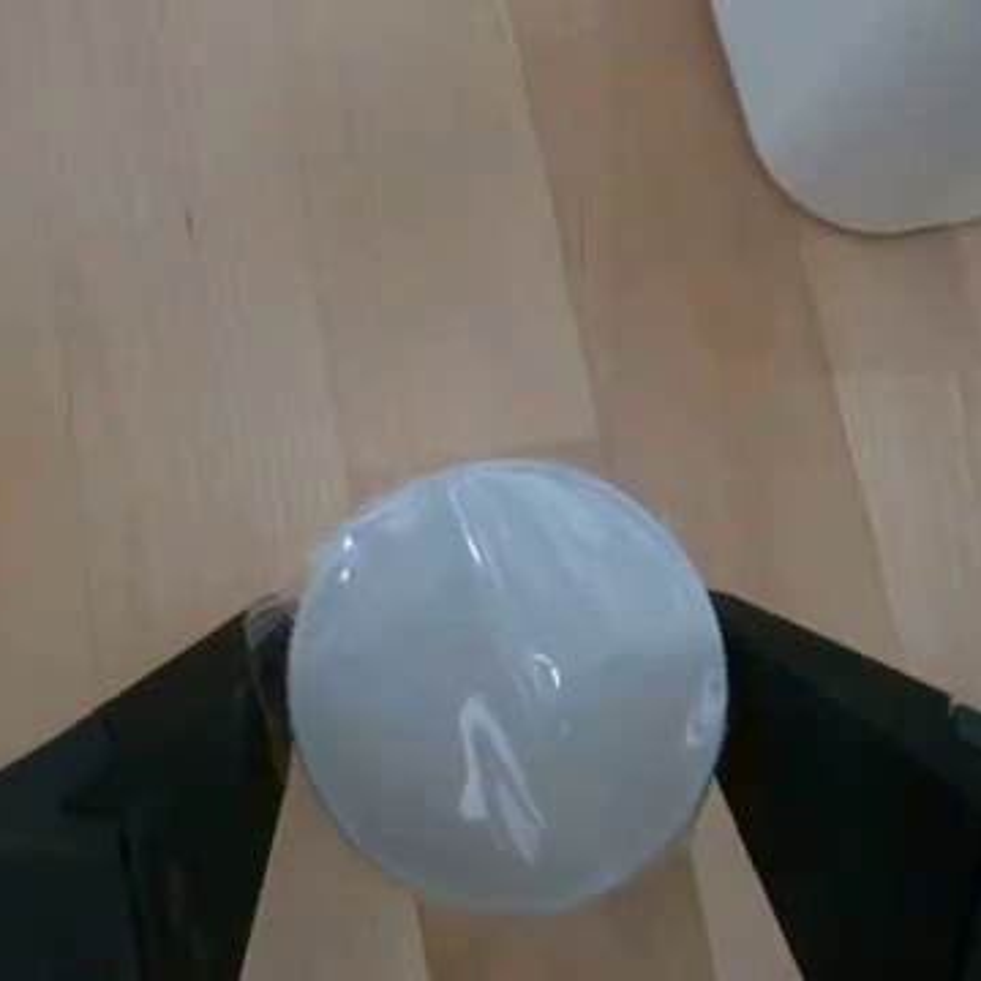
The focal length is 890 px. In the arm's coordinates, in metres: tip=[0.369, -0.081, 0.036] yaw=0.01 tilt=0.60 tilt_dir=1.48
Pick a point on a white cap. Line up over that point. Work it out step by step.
White cap: at (508, 668)
Going straight down, the gripper lands at: (506, 636)
Error right in the picture ≈ -0.003 m
Error up in the picture ≈ -0.004 m
Picture right, in the arm's axes = (cos(yaw), sin(yaw)) = (cos(0.01), sin(0.01)) = (1.000, 0.010)
Picture up, in the arm's axes = (-sin(yaw), cos(yaw)) = (-0.010, 1.000)
Move = error right * picture right + error up * picture up = -0.003 * (1.000, 0.010) + (-0.004) * (-0.010, 1.000) = (-0.003, -0.004) m
Goal = tip + move = (0.369, -0.081) + (-0.003, -0.004) = (0.366, -0.085) m
Distance to move = sqrt((-0.003)^2 + (-0.004)^2) = 0.005 m
Lined up to begin with (within 0.02 m)? 0.005 < 0.02, so yes
